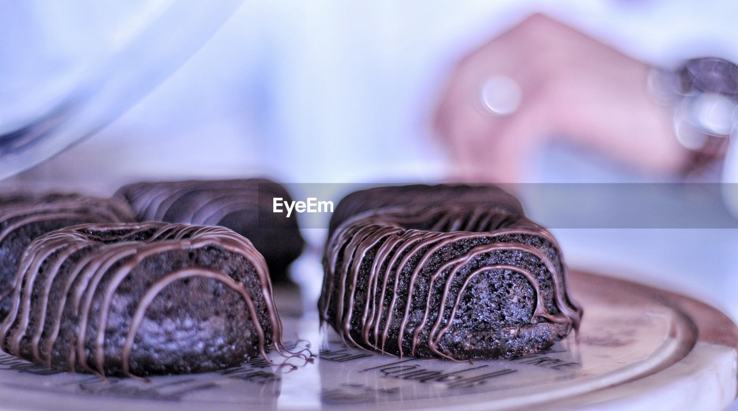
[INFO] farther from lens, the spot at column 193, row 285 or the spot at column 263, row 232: the spot at column 263, row 232
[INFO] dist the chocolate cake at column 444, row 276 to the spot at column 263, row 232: 0.125 m
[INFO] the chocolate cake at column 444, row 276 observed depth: 0.323 m
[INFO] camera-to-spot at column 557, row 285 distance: 0.335 m
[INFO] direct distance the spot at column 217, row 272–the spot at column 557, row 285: 0.107 m
